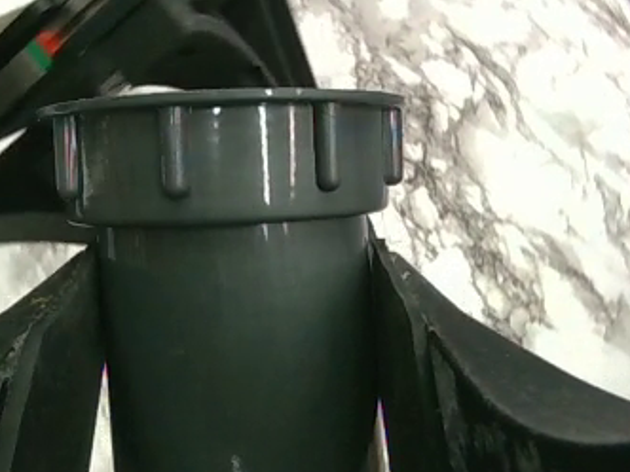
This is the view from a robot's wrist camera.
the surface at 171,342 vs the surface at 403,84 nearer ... surface at 171,342
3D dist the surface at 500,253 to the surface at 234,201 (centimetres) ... 54.2
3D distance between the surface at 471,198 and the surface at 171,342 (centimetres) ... 55.5
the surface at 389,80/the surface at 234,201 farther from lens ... surface at 389,80
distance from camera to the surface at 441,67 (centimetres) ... 71.0
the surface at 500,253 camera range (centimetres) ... 62.7
